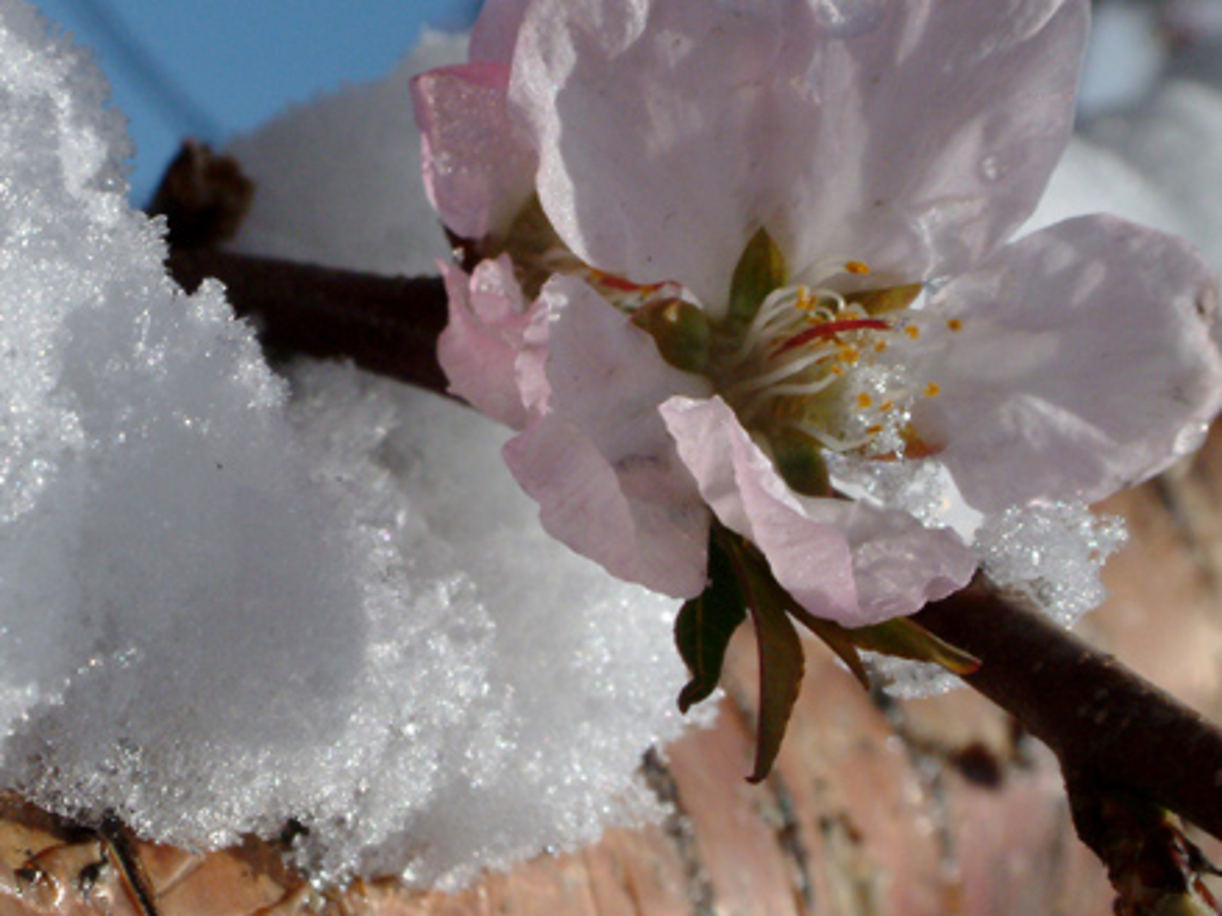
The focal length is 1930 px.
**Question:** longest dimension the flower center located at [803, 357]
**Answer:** 1.7 centimetres

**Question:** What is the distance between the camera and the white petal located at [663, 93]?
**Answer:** 8.3 centimetres

